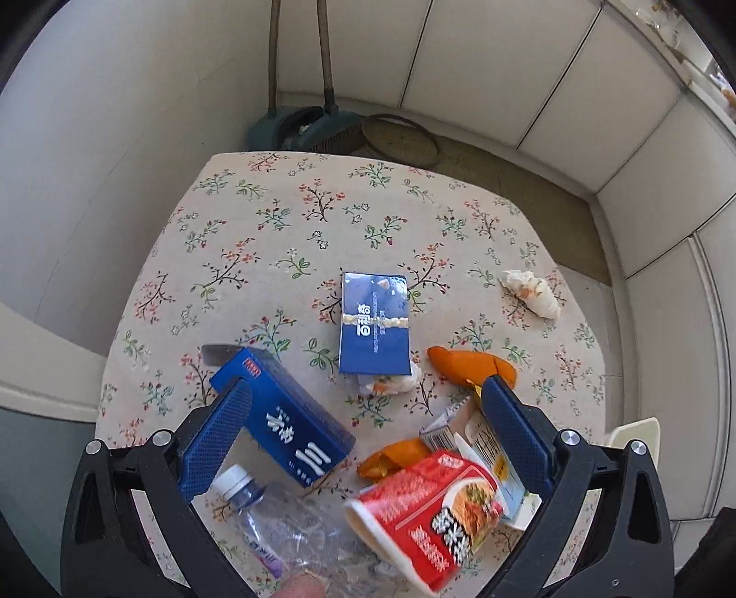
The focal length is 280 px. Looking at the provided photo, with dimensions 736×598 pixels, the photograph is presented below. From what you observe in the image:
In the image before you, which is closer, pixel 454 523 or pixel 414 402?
pixel 454 523

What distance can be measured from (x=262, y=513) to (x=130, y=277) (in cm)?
43.3

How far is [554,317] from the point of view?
294mm

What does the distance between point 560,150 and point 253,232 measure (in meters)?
0.962

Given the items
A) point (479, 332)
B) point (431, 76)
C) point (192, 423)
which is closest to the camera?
point (192, 423)

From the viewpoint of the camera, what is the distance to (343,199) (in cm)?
29.8

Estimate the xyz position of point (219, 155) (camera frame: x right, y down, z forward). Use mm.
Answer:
(-210, -205, 323)

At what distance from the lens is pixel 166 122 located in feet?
1.056

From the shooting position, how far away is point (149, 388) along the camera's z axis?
0.666 ft

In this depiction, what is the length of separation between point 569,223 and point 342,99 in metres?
0.845

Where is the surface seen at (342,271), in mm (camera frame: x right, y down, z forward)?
(-24, -28, 271)

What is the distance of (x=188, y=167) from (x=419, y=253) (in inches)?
19.28

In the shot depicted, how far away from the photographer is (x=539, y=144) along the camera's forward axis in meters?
0.696

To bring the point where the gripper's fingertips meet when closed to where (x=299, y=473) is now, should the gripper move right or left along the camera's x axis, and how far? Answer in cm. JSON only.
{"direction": "left", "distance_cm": 4.5}

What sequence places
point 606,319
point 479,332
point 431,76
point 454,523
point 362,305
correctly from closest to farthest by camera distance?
point 454,523 → point 362,305 → point 479,332 → point 431,76 → point 606,319

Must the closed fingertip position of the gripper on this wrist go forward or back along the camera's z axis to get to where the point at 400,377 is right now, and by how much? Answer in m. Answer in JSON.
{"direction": "forward", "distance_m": 0.096}

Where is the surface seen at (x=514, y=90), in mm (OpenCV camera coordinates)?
(414, -591, 555)

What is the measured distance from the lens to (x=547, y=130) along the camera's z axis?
636mm

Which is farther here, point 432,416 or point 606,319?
point 606,319

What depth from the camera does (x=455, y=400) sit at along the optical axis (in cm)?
24.9

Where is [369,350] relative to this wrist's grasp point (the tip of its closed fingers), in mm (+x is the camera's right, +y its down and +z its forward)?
(2, 3, 83)

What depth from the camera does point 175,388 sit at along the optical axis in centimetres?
21.0

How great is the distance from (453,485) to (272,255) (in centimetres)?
25.1

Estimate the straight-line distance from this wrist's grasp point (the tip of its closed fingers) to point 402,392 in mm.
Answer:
113

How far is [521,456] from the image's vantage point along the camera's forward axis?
70 millimetres

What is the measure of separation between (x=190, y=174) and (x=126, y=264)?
0.228 metres

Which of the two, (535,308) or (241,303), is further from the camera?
(535,308)
